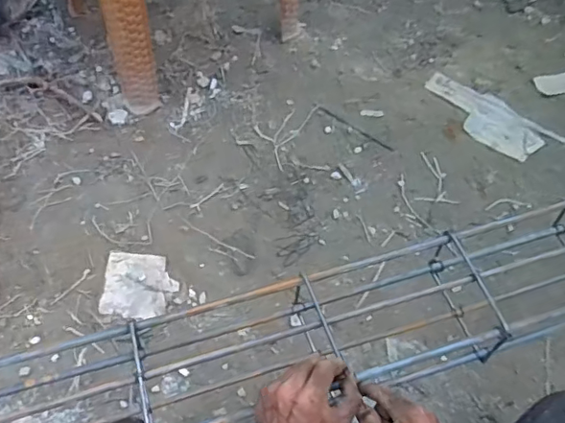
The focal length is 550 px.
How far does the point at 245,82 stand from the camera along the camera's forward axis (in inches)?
47.15

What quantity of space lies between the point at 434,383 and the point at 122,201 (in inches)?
24.50

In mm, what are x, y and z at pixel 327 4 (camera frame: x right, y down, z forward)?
(108, -501, 1374)

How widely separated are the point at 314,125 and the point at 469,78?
36.9 cm

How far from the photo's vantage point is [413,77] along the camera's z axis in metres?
1.23

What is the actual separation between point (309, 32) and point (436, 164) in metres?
0.45

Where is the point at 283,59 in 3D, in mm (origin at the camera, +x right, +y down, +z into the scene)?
(1, -333, 1235)

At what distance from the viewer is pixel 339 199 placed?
1.04 metres

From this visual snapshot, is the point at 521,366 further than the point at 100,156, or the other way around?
the point at 100,156

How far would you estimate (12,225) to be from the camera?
38.25 inches

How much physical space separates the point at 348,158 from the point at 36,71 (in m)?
0.69

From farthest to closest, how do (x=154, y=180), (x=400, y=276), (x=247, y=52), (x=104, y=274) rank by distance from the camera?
(x=247, y=52) → (x=154, y=180) → (x=104, y=274) → (x=400, y=276)

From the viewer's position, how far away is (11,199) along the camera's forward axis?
1002mm

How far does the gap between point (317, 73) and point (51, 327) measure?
75.6cm

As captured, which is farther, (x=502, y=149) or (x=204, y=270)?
(x=502, y=149)

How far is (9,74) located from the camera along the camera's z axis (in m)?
1.17

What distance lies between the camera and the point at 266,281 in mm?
931

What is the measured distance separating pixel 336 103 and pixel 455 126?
24.5 centimetres

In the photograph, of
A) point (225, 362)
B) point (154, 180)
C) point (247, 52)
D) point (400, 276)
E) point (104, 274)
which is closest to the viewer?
point (400, 276)

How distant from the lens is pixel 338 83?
1.21m

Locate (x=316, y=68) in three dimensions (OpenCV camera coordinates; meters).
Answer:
(0.073, -0.312, 1.233)

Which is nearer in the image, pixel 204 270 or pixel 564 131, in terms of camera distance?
pixel 204 270

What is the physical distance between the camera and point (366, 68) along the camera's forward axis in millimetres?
1234
